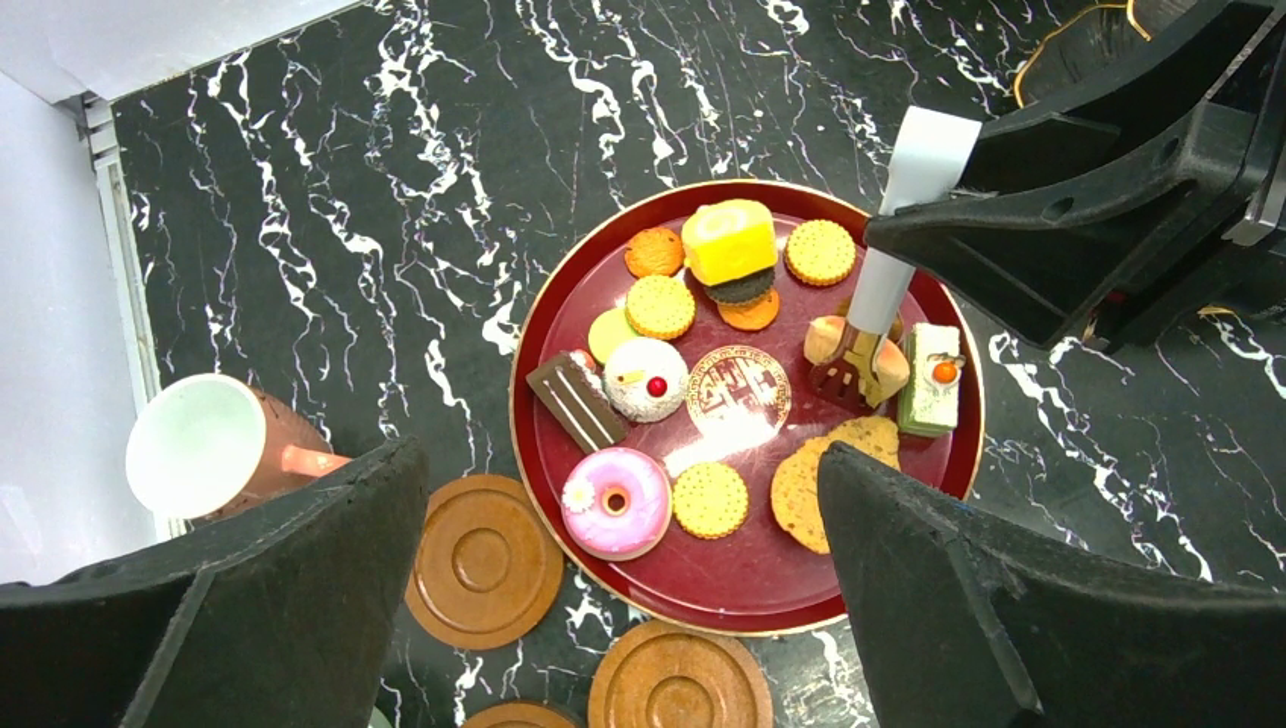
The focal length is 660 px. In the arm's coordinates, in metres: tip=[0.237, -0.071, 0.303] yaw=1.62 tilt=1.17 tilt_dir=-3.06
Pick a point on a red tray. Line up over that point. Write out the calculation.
Red tray: pixel (739, 584)
Where the gripper would land: (657, 522)
Error right in the image: about 0.049 m
Error up in the image: about -0.036 m
Image right, in the arm's axes = (cos(yaw), sin(yaw)) = (cos(1.62), sin(1.62)) = (-0.049, 0.999)
Image up, in the arm's axes = (-sin(yaw), cos(yaw)) = (-0.999, -0.049)
Move = error right * image right + error up * image up = 0.049 * (-0.049, 0.999) + (-0.036) * (-0.999, -0.049) = (0.034, 0.051) m
New position = tip + move = (0.237, -0.071) + (0.034, 0.051) = (0.271, -0.020) m
Distance to move = sqrt(0.034^2 + 0.051^2) = 0.061 m
Lined up already (within 0.02 m)? 0.061 >= 0.02, so no
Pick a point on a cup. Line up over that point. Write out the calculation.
Cup: pixel (225, 448)
Where the gripper would land: (657, 522)
Error right in the image: about -0.241 m
Error up in the image: about 0.037 m
Image right, in the arm's axes = (cos(yaw), sin(yaw)) = (cos(1.62), sin(1.62)) = (-0.049, 0.999)
Image up, in the arm's axes = (-sin(yaw), cos(yaw)) = (-0.999, -0.049)
Move = error right * image right + error up * image up = -0.241 * (-0.049, 0.999) + 0.037 * (-0.999, -0.049) = (-0.025, -0.243) m
New position = tip + move = (0.237, -0.071) + (-0.025, -0.243) = (0.212, -0.314) m
Distance to move = sqrt((-0.025)^2 + (-0.243)^2) = 0.244 m
Lined up already (within 0.02 m)? 0.244 >= 0.02, so no
